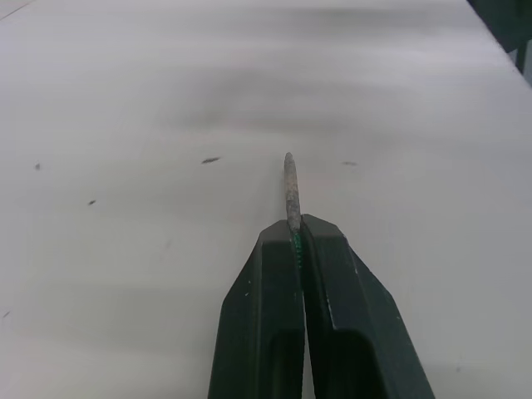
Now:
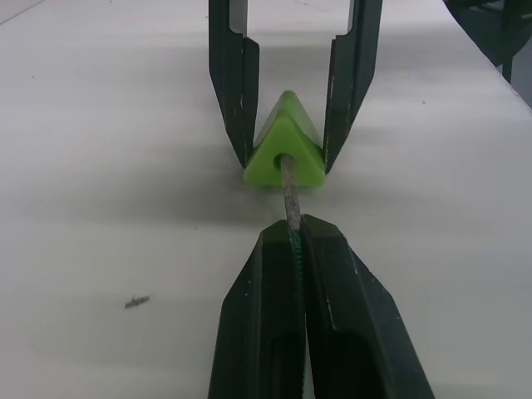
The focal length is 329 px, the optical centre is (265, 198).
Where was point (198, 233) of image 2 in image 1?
[247, 128]
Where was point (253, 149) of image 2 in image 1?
moved
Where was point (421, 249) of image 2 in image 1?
[413, 142]
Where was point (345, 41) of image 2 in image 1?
out of view
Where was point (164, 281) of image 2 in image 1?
[225, 155]
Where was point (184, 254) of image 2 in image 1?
[238, 140]
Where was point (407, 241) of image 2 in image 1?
[403, 137]
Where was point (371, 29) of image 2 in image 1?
out of view
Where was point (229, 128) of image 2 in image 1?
moved
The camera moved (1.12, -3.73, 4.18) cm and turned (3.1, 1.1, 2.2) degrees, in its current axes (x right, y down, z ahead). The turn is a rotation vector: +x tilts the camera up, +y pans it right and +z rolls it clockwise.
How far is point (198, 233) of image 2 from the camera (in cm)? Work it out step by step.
Match in image 1: (247, 128)
Lens distortion: small
Corrected for the turn = (247, 128) rotated by (-3.1, -1.1, -2.2) degrees = (239, 147)
Shift in y = 147 − 233 = -86 px
Pixels from centre = 147 − 198 = -51 px
Depth = (focal length × move down − pixels from centre × move ahead) ÷ shift = (329 × (-3.73) − (-51) × 4.18) ÷ (-86) = (-1227.17 − (-213.18)) ÷ (-86) = -1013.99 ÷ (-86) = 11.8 cm
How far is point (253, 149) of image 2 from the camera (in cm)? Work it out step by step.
Match in image 1: it moved, so can't triangulate
Depth by eye ≈ 12.9 cm
